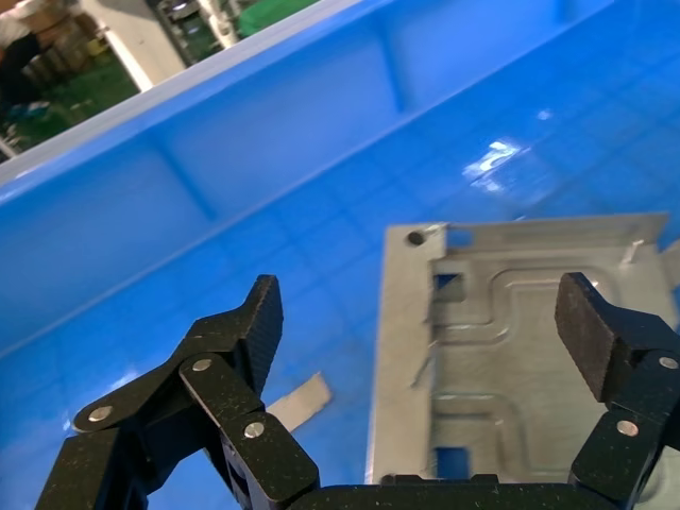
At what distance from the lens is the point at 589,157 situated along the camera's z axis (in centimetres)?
30.6

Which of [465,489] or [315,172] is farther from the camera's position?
[315,172]

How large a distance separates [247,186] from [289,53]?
3.90 inches

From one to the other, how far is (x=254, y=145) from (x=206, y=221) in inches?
2.68

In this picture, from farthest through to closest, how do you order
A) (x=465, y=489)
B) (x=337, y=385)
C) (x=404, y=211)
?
(x=404, y=211), (x=337, y=385), (x=465, y=489)

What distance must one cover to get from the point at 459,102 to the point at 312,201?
15.0 centimetres

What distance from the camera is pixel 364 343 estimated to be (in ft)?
0.892

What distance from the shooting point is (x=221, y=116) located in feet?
1.000

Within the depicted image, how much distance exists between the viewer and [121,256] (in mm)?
338

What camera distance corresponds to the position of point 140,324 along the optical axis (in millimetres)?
331

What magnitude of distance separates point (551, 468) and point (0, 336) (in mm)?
354

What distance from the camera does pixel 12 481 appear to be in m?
0.284

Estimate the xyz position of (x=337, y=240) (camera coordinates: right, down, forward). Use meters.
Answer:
(-0.001, -0.010, 0.326)

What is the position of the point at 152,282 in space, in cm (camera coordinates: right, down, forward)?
(-13.5, 2.0, 35.1)

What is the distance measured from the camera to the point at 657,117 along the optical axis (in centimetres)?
31.0

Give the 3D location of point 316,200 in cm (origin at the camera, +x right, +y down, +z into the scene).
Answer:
(-1.7, -4.2, 35.7)

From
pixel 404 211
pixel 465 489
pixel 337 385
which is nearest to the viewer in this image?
pixel 465 489

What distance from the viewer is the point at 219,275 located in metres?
0.338

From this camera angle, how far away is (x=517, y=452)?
208mm

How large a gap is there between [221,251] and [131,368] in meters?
0.098

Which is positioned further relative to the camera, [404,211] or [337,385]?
[404,211]

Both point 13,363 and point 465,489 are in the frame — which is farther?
point 13,363

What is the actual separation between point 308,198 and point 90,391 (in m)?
0.194
